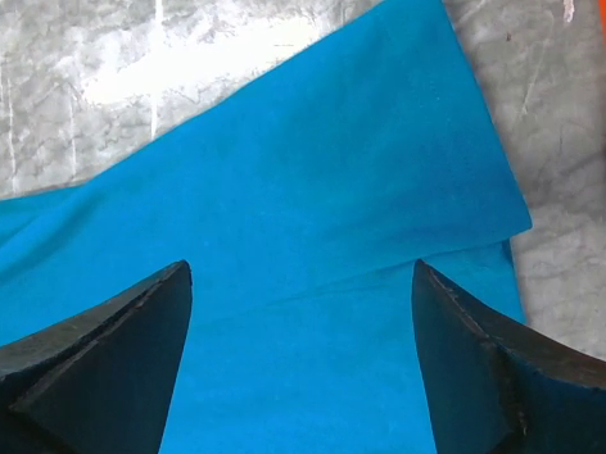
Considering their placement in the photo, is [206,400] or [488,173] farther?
[206,400]

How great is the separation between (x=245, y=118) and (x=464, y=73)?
0.088 metres

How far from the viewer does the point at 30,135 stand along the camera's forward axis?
0.787ft

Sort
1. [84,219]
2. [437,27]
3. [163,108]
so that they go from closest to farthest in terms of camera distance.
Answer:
[437,27] → [163,108] → [84,219]

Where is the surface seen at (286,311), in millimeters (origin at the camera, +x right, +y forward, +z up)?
(-7, 234, -39)

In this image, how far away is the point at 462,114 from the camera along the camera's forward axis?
18.1 cm

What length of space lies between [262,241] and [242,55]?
79 mm

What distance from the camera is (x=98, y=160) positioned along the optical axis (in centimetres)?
23.5

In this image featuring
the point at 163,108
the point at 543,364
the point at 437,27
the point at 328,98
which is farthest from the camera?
the point at 163,108

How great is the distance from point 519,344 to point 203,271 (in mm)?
174

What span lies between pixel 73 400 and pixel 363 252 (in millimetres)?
147

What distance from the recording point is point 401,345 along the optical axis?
0.225 meters

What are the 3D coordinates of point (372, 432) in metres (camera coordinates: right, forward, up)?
(0.034, 0.242, -0.099)

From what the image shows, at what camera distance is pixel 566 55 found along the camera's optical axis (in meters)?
0.173

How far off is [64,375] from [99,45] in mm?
179

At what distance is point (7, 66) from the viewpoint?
9.10 inches

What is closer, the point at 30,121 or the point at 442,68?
the point at 442,68

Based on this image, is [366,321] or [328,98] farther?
[366,321]

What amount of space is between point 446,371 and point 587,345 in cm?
13.2

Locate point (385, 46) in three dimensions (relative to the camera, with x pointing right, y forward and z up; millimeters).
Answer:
(30, 180, 65)

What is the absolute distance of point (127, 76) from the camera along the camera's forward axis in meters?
0.218

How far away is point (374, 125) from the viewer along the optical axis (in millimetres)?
194

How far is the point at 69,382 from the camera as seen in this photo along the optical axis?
79 mm
